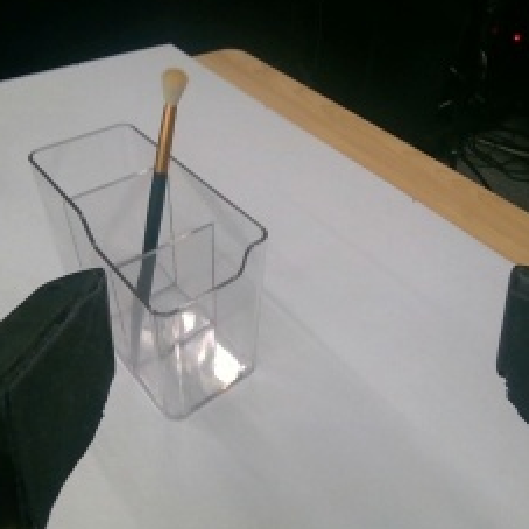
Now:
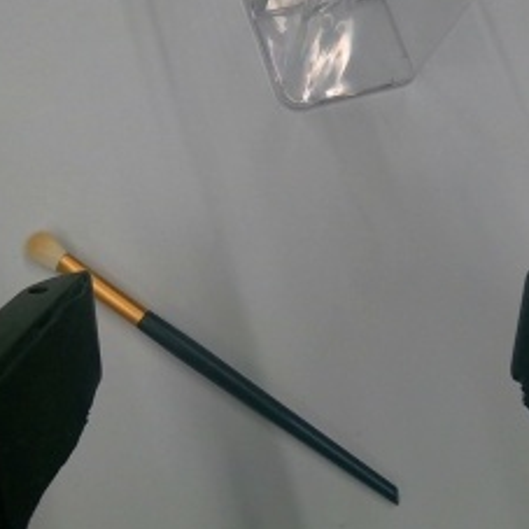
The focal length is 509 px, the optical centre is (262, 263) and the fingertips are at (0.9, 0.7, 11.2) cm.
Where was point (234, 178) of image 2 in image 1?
[149, 488]
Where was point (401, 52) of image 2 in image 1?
[239, 353]
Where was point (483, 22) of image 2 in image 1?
[286, 313]
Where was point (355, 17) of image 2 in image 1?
[202, 342]
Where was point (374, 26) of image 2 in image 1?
[216, 343]
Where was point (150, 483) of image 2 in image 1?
out of view
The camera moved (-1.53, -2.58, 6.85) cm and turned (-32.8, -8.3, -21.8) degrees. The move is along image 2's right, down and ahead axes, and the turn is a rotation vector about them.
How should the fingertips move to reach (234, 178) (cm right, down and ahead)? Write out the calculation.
Same point in image 1: (149, 488)
Lens distortion: small, but the parallax is too slight for a reliable depth
Depth by eye ≈ 19.3 cm
Right of the camera = (x - centre x) * depth / focal length = (234 - 262) * 19.3 / 509 = -1.1 cm
Down from the camera = (y - centre y) * depth / focal length = (178 - 263) * 19.3 / 509 = -3.2 cm
Offset = (right, down, depth) - fingertips = (-1.1, -3.2, 19.3) - (0.9, 0.7, 11.2) = (-2.0, -3.9, 8.1) cm
Between the fingers? no
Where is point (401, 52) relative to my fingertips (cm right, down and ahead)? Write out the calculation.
Same point in image 1: (239, 353)
Lens distortion: small
With the camera's turn undone = (239, 353) rotated by (32.8, 8.3, 21.8) degrees = (339, 55)
Shift in x = 339 - 401 = -62 px
Pixels from centre = 339 - 262 = 77 px
Depth = (focal length * move right - pixels from centre * move ahead) / shift = (509 * (-1.53) - 77 * 6.85) / (-62) = (-778.77 - 527.45) / (-62) = -1306.22 / (-62) = 21.1 cm
Right of the camera = (x - centre x) * depth / focal length = (401 - 262) * 21.1 / 509 = 5.8 cm
Down from the camera = (y - centre y) * depth / focal length = (52 - 263) * 21.1 / 509 = -8.7 cm
Offset = (right, down, depth) - fingertips = (5.8, -8.7, 21.1) - (0.9, 0.7, 11.2) = (4.9, -9.4, 9.9) cm
Between the fingers? no
